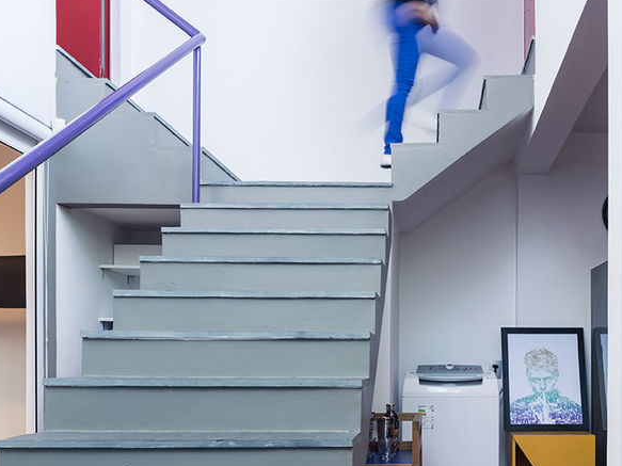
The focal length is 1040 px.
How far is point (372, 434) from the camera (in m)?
5.11
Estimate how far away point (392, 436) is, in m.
5.14
